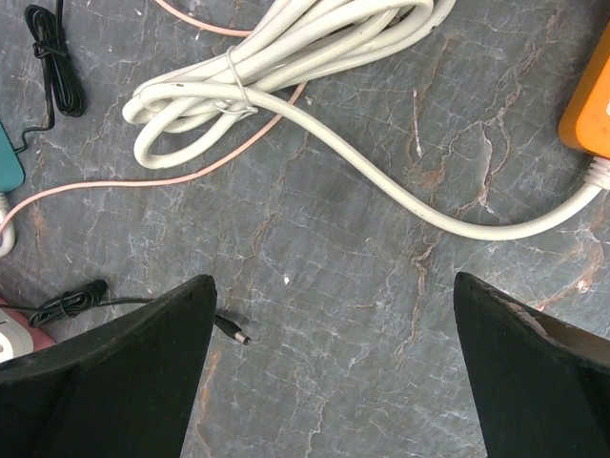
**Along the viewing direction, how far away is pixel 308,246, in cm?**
24.4 centimetres

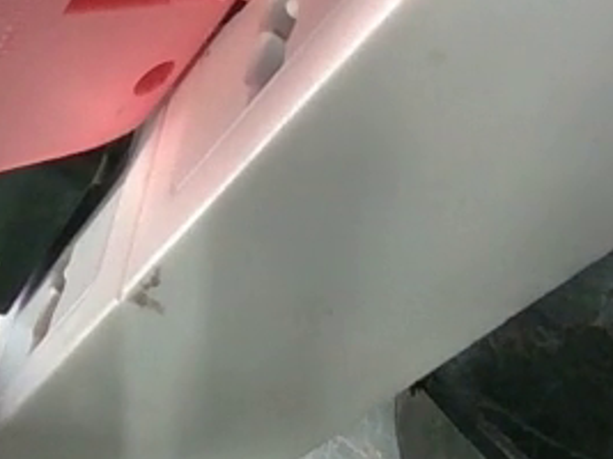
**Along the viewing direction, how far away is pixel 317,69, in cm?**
8.0 centimetres

